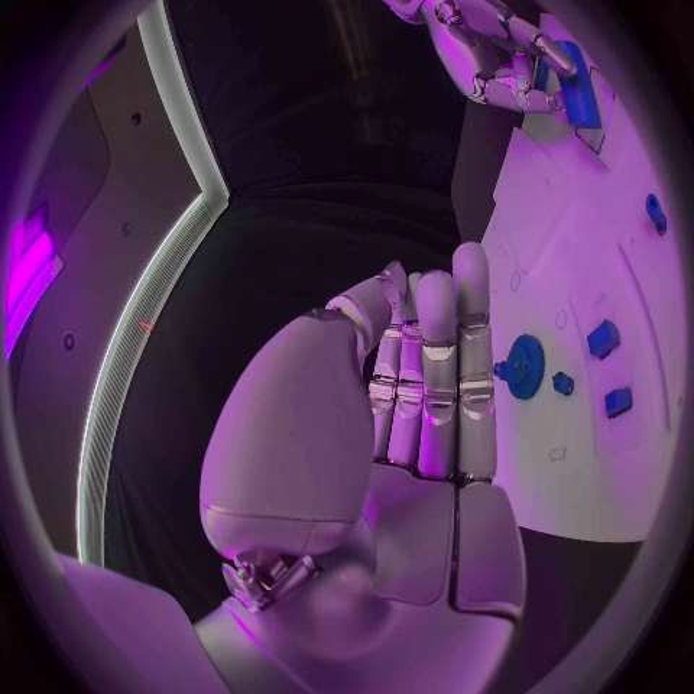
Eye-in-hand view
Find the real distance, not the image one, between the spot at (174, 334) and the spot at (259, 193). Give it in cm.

94.4

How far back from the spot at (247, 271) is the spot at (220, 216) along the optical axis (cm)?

33.0

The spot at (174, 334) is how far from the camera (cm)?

91.6

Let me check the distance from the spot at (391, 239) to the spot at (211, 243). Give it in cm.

123.0

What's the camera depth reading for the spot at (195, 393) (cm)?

75.5

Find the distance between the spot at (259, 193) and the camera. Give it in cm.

114.2

